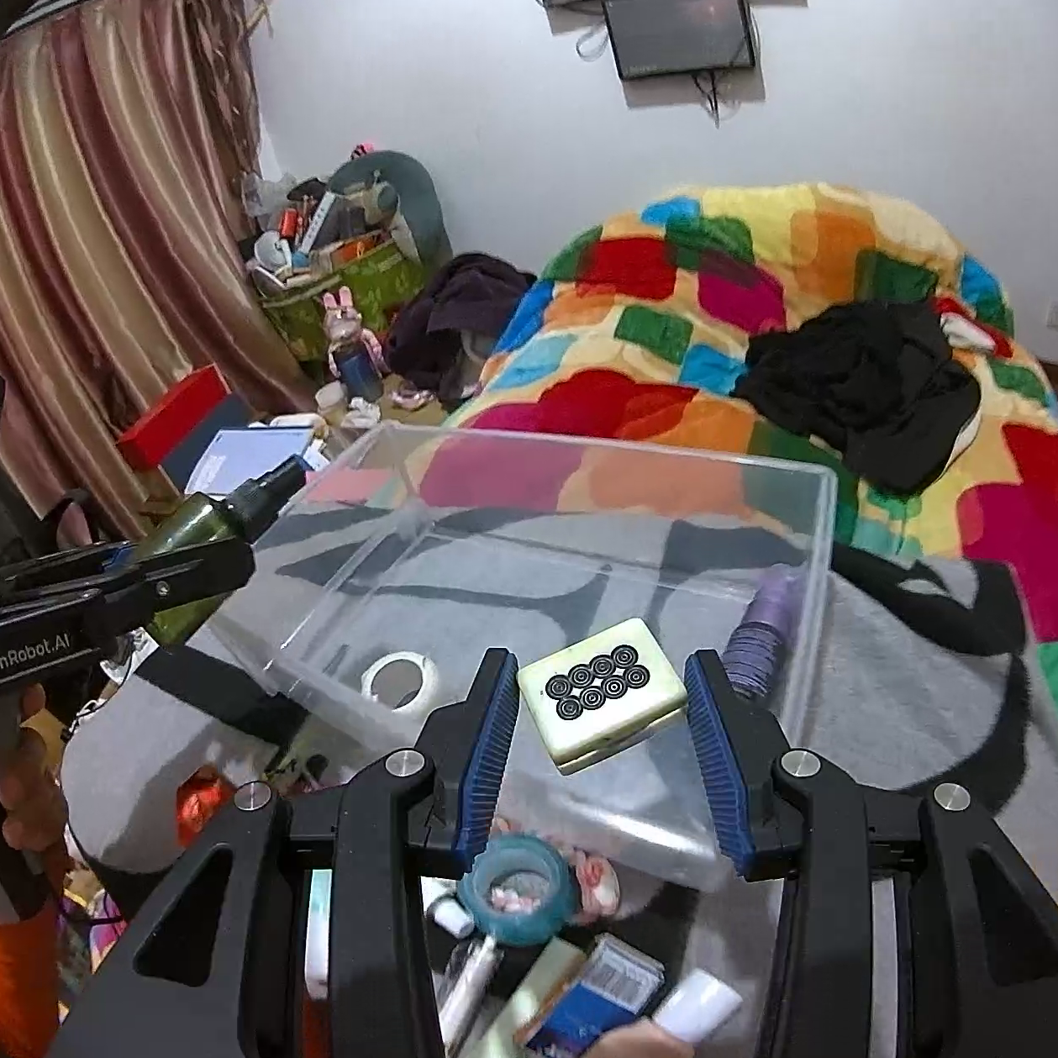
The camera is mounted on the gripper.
Measured against the cream tile at [603, 704], the tape roll at [398, 681] falls to the left in the image.
Moving the green spray bottle at [202, 522] over to the purple bottle at [761, 631] requires a horizontal shift in the frame to the right.
In image terms, the vertical direction the green spray bottle at [202, 522] must move to reach the cream tile at [603, 704] is down.
The answer for where the tape roll at [398, 681] is vertically in the image relative to the green spray bottle at [202, 522] is down.
